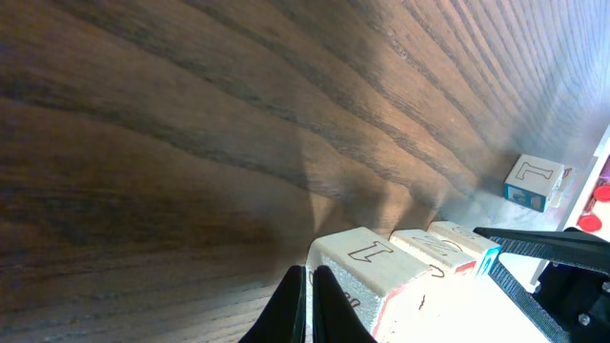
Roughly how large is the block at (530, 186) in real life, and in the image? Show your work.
Actual size ≈ 4.0 cm
Edge pixels: (524, 206), (540, 158)
Size in pixels = sqrt((540 - 524)^2 + (206 - 158)^2) = 51 px
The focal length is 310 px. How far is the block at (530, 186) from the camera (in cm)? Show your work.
Distance = focal length * actual size / size in pixels = 310 * 4.0 / 51 = 24.3 cm
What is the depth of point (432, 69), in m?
0.116
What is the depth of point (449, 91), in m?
0.131
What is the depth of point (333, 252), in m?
0.098
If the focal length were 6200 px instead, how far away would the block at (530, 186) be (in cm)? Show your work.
Distance = focal length * actual size / size in pixels = 6200 * 4.0 / 51 = 486.3 cm
